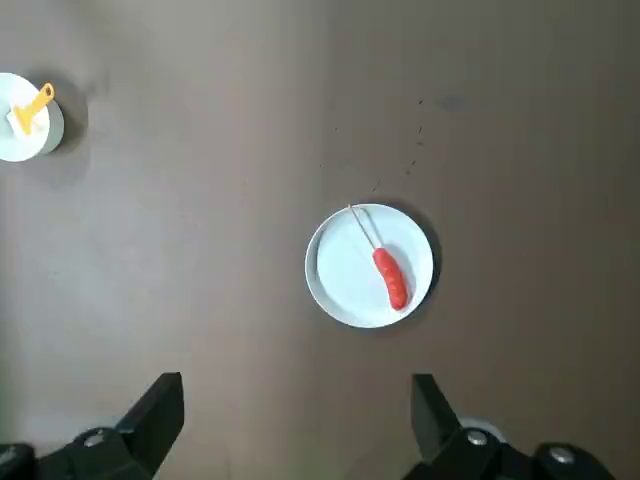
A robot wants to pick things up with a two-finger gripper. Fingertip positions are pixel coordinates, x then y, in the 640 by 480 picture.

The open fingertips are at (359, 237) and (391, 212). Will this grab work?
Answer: No

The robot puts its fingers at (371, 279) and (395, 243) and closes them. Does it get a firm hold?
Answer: Yes

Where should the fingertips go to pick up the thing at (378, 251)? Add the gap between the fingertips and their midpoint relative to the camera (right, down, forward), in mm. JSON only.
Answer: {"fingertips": [[371, 265], [434, 256]], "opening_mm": 90, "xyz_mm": [118, 28, 562]}

